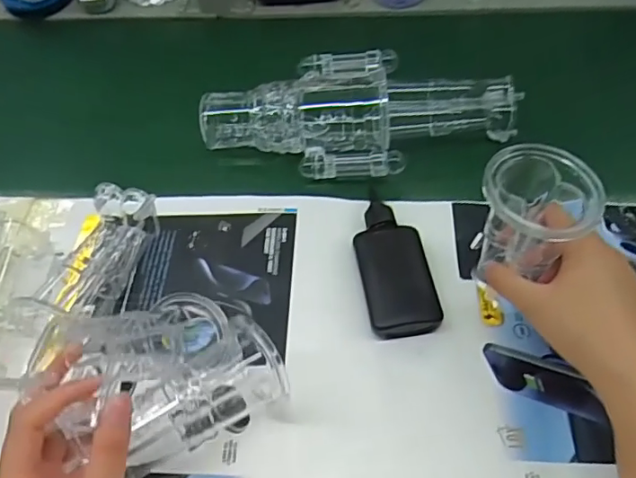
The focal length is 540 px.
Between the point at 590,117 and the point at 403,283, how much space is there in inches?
51.82

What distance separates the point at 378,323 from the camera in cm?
40.6

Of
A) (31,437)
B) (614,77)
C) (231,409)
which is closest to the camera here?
(31,437)

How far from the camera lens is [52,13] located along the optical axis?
2.300 ft

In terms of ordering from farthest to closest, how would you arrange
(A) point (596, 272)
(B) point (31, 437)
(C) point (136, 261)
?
(C) point (136, 261) → (A) point (596, 272) → (B) point (31, 437)

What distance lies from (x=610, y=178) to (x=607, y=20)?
1.469 ft

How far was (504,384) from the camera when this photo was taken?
0.393m

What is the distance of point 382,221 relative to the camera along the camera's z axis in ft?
1.489

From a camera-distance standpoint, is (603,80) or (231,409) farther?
(603,80)

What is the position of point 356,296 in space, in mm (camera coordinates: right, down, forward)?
(31, 47, 434)

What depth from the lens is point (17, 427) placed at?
0.279m

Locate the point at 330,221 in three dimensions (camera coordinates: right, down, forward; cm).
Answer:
(1.1, -1.5, 47.2)

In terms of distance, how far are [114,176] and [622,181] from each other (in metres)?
1.411

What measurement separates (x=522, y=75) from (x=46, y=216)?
1.379 m

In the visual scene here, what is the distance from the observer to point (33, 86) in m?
0.758

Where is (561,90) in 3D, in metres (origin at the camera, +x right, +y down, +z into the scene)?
(0.677, -0.413, 1.494)

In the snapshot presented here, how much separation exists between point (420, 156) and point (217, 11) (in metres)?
0.334

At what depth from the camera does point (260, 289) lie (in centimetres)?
44.5

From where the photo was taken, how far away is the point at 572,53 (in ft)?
4.652

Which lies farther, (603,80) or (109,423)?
(603,80)

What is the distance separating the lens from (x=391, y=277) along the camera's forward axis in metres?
0.433

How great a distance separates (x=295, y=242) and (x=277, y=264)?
0.027m

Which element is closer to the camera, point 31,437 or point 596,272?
point 31,437
